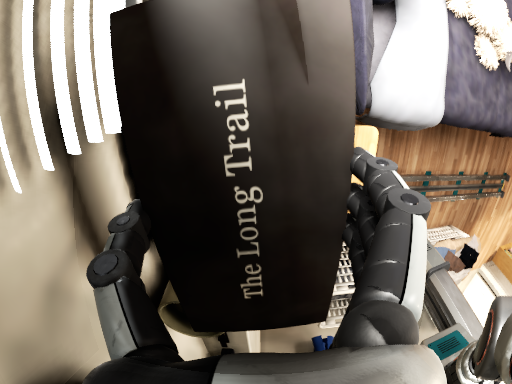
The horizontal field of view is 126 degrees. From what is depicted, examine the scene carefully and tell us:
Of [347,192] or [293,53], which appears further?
[347,192]

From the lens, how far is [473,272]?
217.4 centimetres

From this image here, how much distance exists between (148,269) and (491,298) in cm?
392.6

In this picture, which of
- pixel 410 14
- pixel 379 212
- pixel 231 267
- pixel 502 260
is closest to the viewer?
pixel 379 212

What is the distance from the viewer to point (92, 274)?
0.075 metres

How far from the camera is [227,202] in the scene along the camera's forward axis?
124 mm

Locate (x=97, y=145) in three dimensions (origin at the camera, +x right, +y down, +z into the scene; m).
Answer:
(-0.143, -0.042, 0.173)

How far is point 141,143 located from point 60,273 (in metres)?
0.118

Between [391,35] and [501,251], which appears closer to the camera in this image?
[391,35]

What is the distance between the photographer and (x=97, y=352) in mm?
135

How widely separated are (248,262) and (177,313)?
0.217 m

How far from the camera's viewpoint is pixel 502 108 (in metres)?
0.647

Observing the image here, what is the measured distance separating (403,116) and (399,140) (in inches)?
31.82

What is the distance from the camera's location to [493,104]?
2.118 feet

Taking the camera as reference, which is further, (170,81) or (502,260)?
(502,260)

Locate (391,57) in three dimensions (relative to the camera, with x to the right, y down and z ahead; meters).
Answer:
(0.472, -0.469, 0.620)

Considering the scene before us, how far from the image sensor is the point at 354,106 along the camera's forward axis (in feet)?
0.342

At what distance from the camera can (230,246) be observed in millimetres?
137

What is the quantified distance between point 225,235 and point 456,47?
1137 millimetres

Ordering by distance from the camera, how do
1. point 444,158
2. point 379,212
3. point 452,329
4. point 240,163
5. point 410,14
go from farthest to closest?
1. point 444,158
2. point 410,14
3. point 452,329
4. point 240,163
5. point 379,212

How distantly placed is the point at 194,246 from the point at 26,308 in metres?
0.125

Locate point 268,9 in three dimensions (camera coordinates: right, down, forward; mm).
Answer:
(6, -83, 83)

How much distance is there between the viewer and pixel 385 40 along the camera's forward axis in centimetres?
62.6
